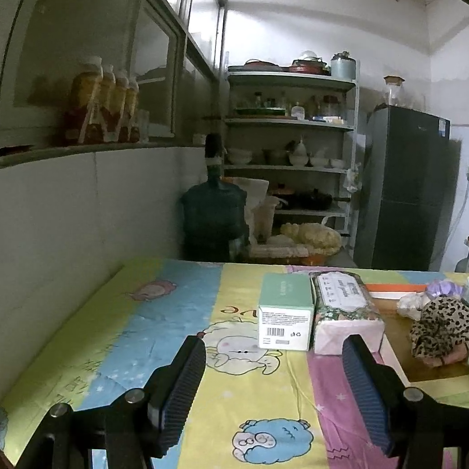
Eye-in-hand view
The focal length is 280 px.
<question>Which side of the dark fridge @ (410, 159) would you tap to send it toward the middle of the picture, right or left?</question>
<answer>right</answer>
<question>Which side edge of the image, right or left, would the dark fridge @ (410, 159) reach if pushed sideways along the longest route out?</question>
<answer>left</answer>
